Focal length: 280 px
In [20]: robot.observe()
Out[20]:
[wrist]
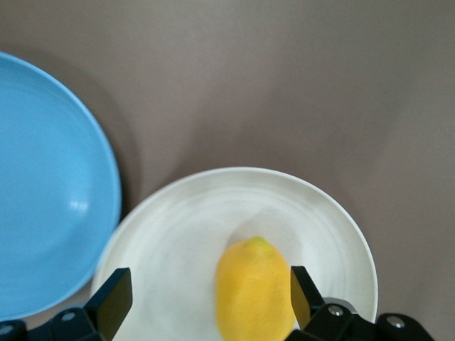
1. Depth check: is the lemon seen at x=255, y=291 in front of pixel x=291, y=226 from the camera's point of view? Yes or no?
Yes.
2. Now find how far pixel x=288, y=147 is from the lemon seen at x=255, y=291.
0.116 m.
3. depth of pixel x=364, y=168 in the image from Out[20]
0.238 m.
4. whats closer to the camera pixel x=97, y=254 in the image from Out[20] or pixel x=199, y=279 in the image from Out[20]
Pixel x=97, y=254 in the image from Out[20].
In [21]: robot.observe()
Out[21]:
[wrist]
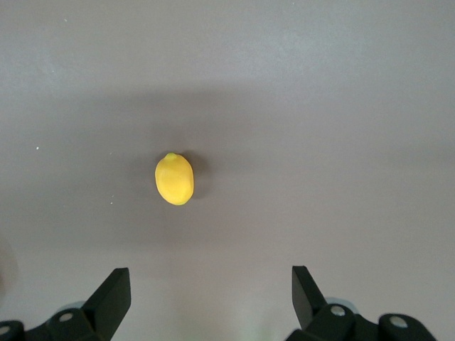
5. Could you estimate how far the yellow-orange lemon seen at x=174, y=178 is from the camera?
0.438 m.
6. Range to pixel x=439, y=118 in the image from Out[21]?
0.447 m.
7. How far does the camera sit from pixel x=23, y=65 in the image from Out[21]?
0.442 m.
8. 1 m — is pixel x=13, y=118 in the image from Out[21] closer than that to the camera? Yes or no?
Yes.
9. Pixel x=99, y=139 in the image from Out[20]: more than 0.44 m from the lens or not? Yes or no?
No.
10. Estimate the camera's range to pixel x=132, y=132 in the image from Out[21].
0.473 m.
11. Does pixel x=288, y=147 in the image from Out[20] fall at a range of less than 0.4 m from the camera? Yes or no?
Yes.
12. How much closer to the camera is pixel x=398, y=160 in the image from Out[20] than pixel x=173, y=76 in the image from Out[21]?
0.200 m.
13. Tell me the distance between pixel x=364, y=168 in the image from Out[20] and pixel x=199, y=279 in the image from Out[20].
0.172 m.
